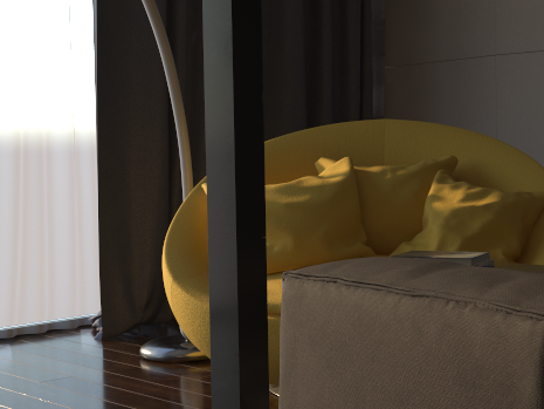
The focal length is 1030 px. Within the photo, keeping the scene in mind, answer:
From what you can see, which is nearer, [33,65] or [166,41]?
[166,41]

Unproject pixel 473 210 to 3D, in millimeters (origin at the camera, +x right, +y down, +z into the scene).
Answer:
(727, 21, 3723)

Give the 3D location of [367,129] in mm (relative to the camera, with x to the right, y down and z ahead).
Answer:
(402, -318, 4392)

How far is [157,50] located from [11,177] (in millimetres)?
889

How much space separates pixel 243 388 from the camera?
2097 mm

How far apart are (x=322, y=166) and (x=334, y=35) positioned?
7.09 feet

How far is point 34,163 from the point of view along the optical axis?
5.25 meters

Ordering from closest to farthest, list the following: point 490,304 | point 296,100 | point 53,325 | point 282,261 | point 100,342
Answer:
1. point 490,304
2. point 282,261
3. point 100,342
4. point 53,325
5. point 296,100

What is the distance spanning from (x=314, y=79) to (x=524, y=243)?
8.42 ft

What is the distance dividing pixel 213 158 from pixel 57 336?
329cm

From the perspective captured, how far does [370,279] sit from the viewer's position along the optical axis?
63.5 inches

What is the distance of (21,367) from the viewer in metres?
4.50

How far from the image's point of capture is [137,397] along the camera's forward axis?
3.83 m

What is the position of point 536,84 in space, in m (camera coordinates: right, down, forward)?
(1.38, -0.64, 5.31)

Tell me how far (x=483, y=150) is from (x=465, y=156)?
0.08 meters

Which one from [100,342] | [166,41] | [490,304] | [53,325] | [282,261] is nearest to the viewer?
[490,304]

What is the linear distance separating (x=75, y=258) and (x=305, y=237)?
191 centimetres

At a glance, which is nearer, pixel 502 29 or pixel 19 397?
pixel 19 397

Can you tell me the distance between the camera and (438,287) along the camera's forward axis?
1.47 m

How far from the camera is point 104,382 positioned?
412 cm

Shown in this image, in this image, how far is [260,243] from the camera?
6.93 ft

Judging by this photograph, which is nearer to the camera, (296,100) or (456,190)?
(456,190)

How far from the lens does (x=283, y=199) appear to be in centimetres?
388
